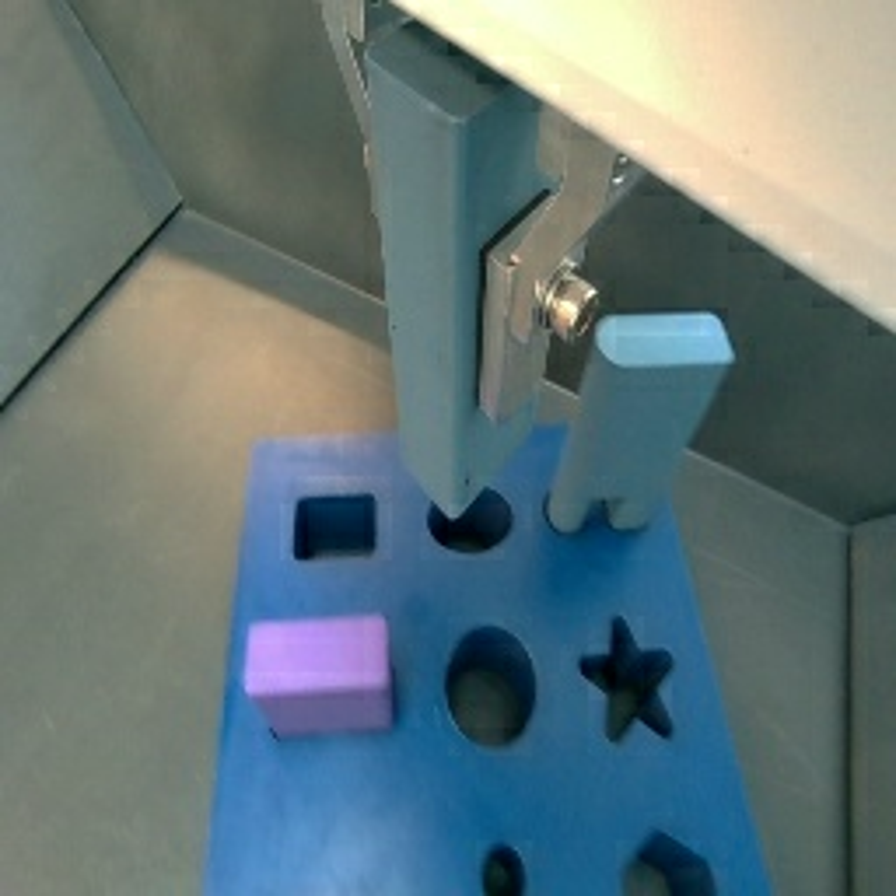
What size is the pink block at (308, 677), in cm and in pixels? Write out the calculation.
Real size ≈ 5.2 cm
Edges: (246, 682), (389, 671)
Size in the image = √((389 − 246)² + (682 − 671)²) = 143 px
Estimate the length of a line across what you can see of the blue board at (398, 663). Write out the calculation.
Real size ≈ 22.5 cm
Edges: (229, 663), (708, 663)
Size in the image = 708 − 229 = 479 px
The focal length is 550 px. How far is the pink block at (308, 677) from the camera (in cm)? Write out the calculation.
Distance = focal length × real size / size in the image = 550 × 5.2 / 143 = 20.0 cm
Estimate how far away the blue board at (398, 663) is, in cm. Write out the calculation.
Distance = focal length × real size / size in the image = 550 × 22.5 / 479 = 25.8 cm
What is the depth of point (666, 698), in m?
0.250
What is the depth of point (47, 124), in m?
0.395
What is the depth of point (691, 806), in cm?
23.1
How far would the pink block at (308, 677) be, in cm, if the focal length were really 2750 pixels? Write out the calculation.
Distance = focal length × real size / size in the image = 2750 × 5.2 / 143 = 100.0 cm
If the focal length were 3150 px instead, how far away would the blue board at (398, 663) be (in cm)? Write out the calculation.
Distance = focal length × real size / size in the image = 3150 × 22.5 / 479 = 148.0 cm
